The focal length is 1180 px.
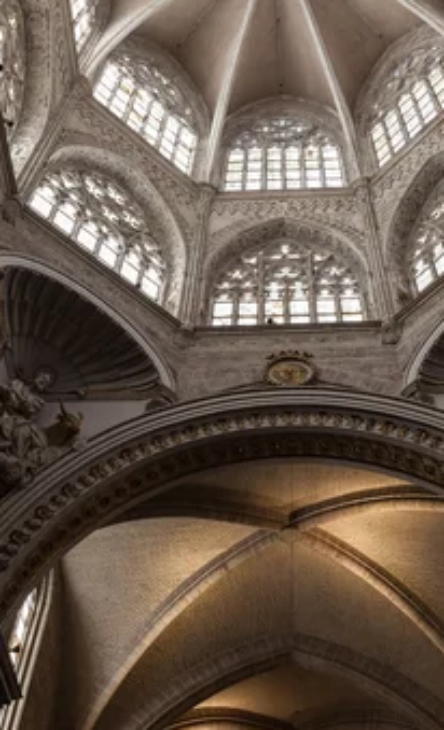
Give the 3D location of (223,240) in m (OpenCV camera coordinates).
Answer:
(0.02, -2.11, 19.99)

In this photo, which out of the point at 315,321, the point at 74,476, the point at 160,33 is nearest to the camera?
the point at 74,476

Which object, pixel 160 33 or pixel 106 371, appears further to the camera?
pixel 160 33

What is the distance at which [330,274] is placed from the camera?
1960 centimetres

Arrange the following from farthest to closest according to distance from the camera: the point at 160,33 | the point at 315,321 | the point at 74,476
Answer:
the point at 160,33
the point at 315,321
the point at 74,476

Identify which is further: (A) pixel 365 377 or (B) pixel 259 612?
(B) pixel 259 612

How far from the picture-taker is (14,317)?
1627 cm

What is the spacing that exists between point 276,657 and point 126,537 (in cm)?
387

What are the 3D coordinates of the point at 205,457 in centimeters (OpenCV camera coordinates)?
(-21, 125, 1583)

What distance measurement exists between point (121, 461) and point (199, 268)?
489cm

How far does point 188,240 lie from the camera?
19.9 m

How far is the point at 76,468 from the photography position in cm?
1506

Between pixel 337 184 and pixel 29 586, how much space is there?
1064 centimetres

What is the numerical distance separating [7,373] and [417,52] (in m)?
11.7

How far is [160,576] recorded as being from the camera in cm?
1965

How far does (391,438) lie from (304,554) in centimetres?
509

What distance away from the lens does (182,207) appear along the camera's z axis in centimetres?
2049

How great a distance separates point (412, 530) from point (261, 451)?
14.3ft

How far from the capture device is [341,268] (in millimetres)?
19668

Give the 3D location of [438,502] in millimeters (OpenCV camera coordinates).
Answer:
(3310, 2109, 17828)

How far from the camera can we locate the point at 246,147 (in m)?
23.3

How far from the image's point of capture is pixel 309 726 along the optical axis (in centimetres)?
2318
